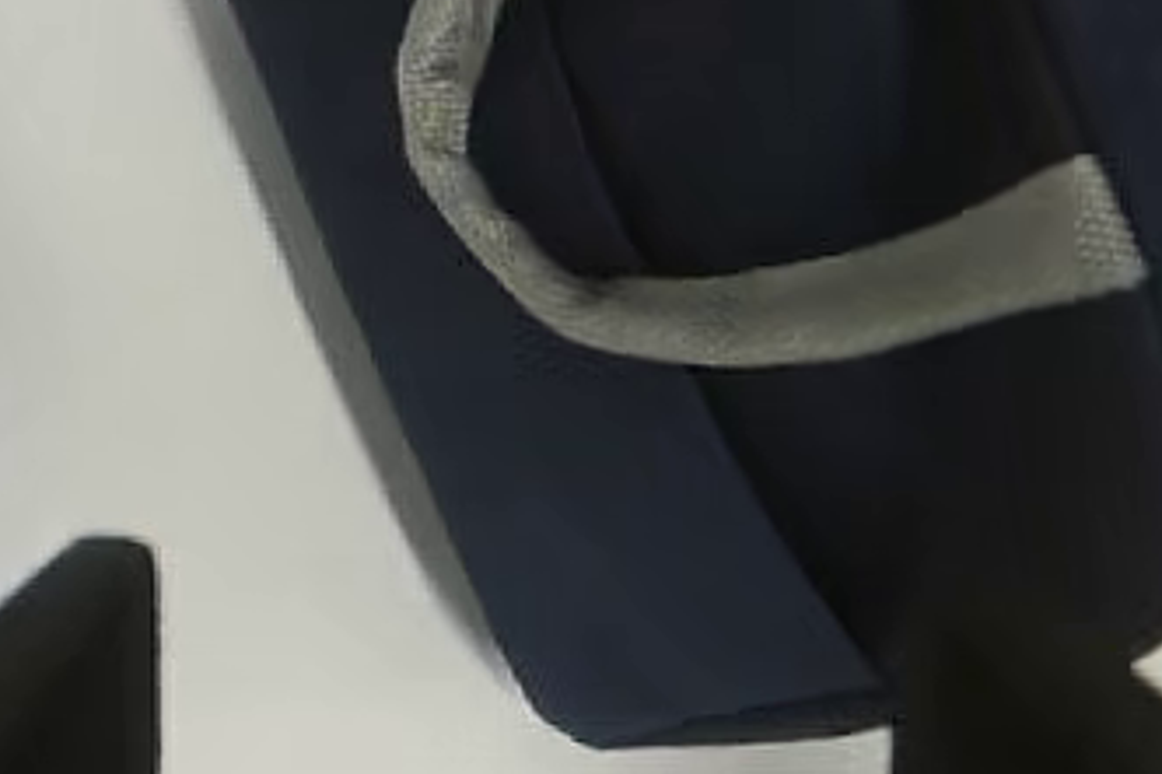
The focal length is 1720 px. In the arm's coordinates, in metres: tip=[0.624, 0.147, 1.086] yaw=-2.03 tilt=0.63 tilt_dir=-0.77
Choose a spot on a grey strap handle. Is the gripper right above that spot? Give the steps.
Grey strap handle: pixel (1048, 243)
Going straight down, the gripper lands at: (249, 675)
Error right in the picture ≈ 0.088 m
Error up in the picture ≈ 0.059 m
Picture right, in the arm's axes = (cos(yaw), sin(yaw)) = (cos(-2.03), sin(-2.03)) = (-0.443, -0.896)
Picture up, in the arm's axes = (-sin(yaw), cos(yaw)) = (0.896, -0.443)
Move = error right · picture right + error up · picture up = 0.088 · (-0.443, -0.896) + 0.059 · (0.896, -0.443) = (0.014, -0.105) m
Goal = tip + move = (0.624, 0.147) + (0.014, -0.105) = (0.638, 0.042) m
Length of the move = √(0.014² + (-0.105)²) = 0.106 m
Lined up (within 0.02 m)? 0.106 ≥ 0.02, so no
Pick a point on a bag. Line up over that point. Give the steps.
Bag: pixel (901, 120)
Going straight down, the gripper lands at: (249, 675)
Error right in the picture ≈ 0.075 m
Error up in the picture ≈ 0.079 m
Picture right, in the arm's axes = (cos(yaw), sin(yaw)) = (cos(-2.03), sin(-2.03)) = (-0.443, -0.896)
Picture up, in the arm's axes = (-sin(yaw), cos(yaw)) = (0.896, -0.443)
Move = error right · picture right + error up · picture up = 0.075 · (-0.443, -0.896) + 0.079 · (0.896, -0.443) = (0.038, -0.102) m
Goal = tip + move = (0.624, 0.147) + (0.038, -0.102) = (0.662, 0.045) m
Length of the move = √(0.038² + (-0.102)²) = 0.109 m
Lined up already (within 0.02 m)? 0.109 ≥ 0.02, so no
